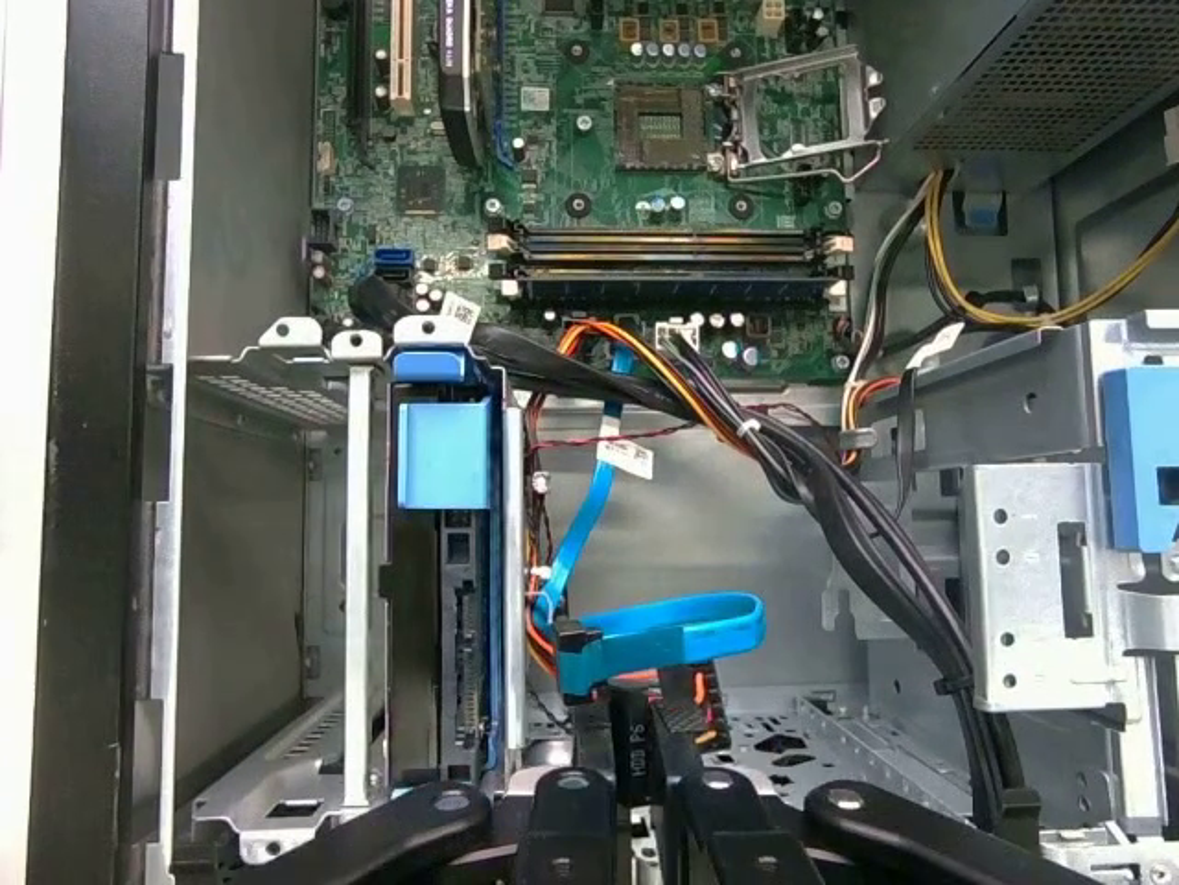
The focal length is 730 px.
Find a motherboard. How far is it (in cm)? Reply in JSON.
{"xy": [529, 157], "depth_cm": 33.3}
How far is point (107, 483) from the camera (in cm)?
16.0
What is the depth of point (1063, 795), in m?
0.196
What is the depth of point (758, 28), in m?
0.342
